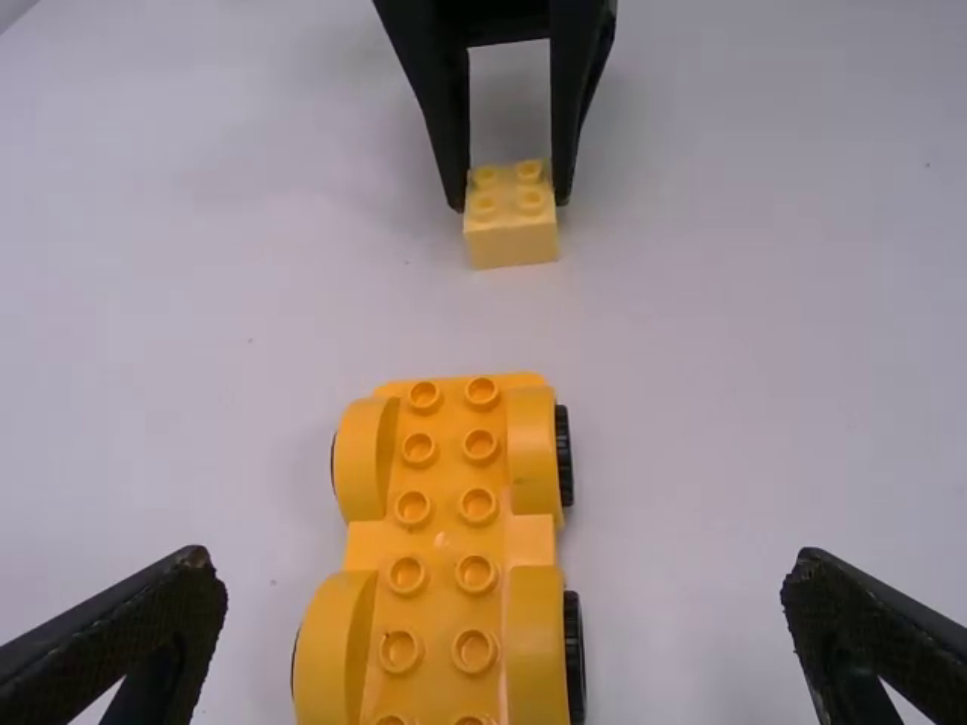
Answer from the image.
- In the wrist-mounted camera's frame, is an up or a down shift needed to point at the pale-yellow plastic block at (x=508, y=212)?
Options: down | up
- up
- In gripper-forward terms, how far away is the pale-yellow plastic block at (x=508, y=212) from the tips?
Options: 46.2 centimetres | 13.6 centimetres | 20.5 centimetres | 30.8 centimetres
- 13.6 centimetres
- How far does the pale-yellow plastic block at (x=508, y=212) sit to either side of the jaws?
- right: 0.4 centimetres
